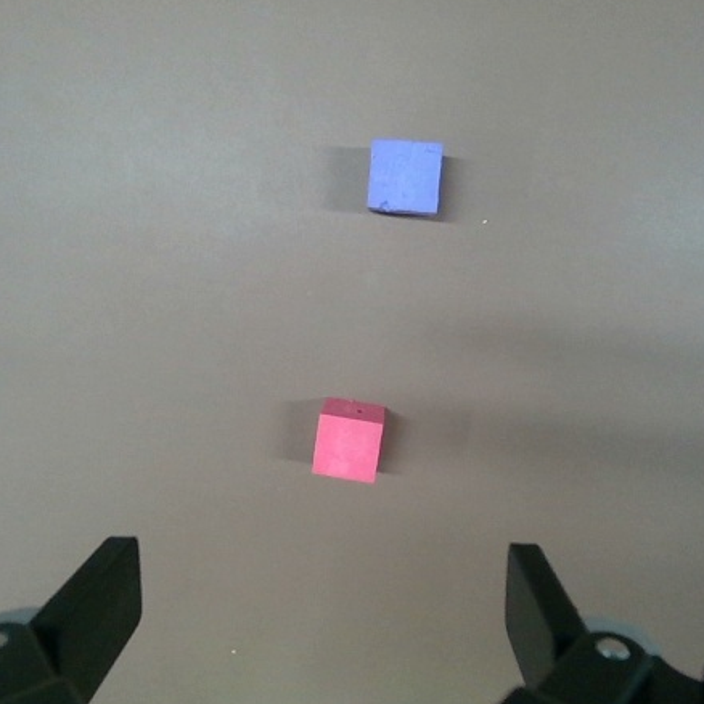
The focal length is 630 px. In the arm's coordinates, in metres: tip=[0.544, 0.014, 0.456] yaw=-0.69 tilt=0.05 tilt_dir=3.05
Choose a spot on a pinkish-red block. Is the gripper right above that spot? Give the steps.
Pinkish-red block: pixel (349, 433)
Spot straight below the gripper: (373, 350)
Offset right in the picture ~ -0.022 m
Offset up in the picture ~ -0.070 m
Picture right, in the arm's axes = (cos(yaw), sin(yaw)) = (cos(-0.69), sin(-0.69)) = (0.771, -0.637)
Picture up, in the arm's axes = (-sin(yaw), cos(yaw)) = (0.637, 0.771)
Move = offset right * picture right + offset up * picture up = -0.022 * (0.771, -0.637) + (-0.070) * (0.637, 0.771) = (-0.062, -0.040) m
Target = tip + move = (0.544, 0.014) + (-0.062, -0.040) = (0.482, -0.026) m
Distance to move = sqrt((-0.062)**2 + (-0.040)**2) = 0.074 m
Lined up (within 0.02 m)? 0.074 >= 0.02, so no
